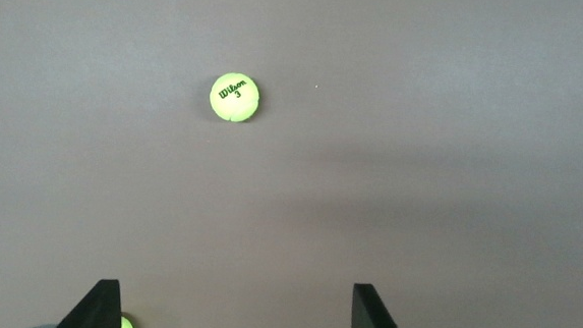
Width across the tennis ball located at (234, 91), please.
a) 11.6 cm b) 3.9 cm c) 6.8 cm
c
